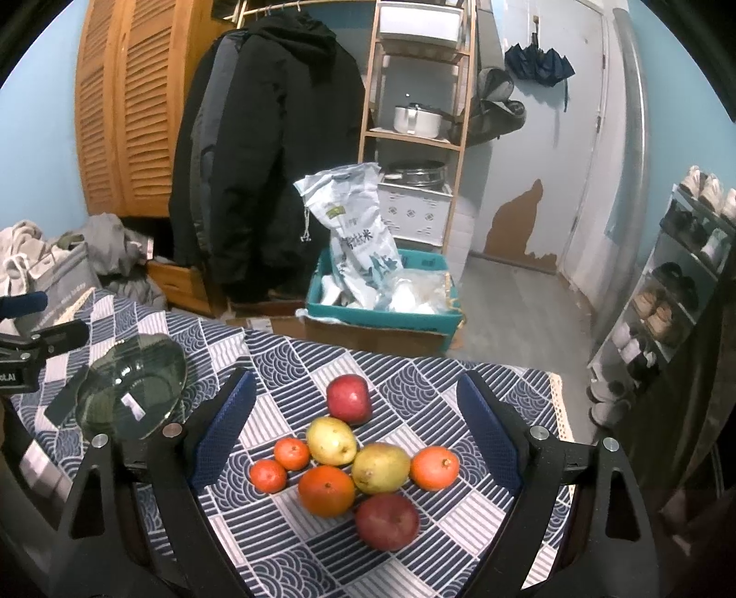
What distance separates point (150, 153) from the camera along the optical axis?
656 millimetres

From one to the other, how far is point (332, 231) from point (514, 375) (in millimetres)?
476

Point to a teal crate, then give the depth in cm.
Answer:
(382, 317), 60.8 cm

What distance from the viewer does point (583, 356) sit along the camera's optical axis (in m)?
0.994

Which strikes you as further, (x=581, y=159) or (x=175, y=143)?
(x=581, y=159)

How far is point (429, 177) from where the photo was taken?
2.720ft

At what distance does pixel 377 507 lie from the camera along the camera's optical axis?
240 millimetres

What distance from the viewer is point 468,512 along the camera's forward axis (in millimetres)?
269

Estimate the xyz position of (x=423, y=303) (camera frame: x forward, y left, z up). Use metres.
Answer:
(0.643, -0.157, -0.013)

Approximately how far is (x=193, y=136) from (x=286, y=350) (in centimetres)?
59.2

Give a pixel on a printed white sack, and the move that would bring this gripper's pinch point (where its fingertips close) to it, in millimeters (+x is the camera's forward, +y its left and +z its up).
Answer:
(354, 239), offset (512, 4, 168)

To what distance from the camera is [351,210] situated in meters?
0.658

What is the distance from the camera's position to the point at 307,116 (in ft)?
1.915

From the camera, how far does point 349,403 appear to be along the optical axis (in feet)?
1.141

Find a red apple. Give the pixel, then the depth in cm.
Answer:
(348, 398), 35.0 cm

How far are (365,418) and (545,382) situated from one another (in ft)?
1.079

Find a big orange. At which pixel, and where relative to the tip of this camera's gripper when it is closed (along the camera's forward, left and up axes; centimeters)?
[326, 490], offset (12.7, 3.3, -17.4)

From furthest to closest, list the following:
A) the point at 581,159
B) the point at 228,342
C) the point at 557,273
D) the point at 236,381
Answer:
the point at 557,273, the point at 581,159, the point at 228,342, the point at 236,381

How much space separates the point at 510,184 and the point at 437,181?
853mm

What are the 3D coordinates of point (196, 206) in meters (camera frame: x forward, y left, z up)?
(0.648, 0.428, 0.243)

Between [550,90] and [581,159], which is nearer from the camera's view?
[550,90]
